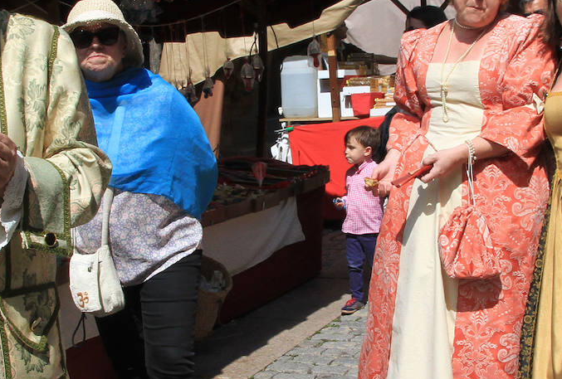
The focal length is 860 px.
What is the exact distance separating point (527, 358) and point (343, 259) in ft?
16.0

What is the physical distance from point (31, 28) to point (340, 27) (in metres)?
8.92

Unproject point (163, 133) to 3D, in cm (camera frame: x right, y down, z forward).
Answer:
(-45, -22, 330)

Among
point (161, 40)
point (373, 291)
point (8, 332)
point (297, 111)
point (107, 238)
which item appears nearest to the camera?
point (8, 332)

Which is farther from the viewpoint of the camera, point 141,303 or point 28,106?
point 141,303

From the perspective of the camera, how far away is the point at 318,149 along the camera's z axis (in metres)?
9.96

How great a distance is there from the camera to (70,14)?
129 inches

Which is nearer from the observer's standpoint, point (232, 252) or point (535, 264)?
point (535, 264)

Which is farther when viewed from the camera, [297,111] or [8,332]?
[297,111]

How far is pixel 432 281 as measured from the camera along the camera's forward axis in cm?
351

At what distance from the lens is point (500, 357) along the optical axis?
3.52 m

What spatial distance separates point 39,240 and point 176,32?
258 inches

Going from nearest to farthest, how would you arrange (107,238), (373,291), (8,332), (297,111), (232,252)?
(8,332) → (107,238) → (373,291) → (232,252) → (297,111)

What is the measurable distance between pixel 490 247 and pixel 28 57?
82.6 inches

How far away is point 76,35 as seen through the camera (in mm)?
3214

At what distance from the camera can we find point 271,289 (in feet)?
21.9

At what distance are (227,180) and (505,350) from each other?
3764 mm

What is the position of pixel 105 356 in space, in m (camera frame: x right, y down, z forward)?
(-0.97, 0.92, 4.77)

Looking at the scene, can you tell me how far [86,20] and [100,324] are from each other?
124 centimetres

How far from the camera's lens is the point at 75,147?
1.92m

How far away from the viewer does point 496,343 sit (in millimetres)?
3514

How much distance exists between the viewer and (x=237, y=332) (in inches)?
231

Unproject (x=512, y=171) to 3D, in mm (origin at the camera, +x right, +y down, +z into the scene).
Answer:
(947, -75, 3514)
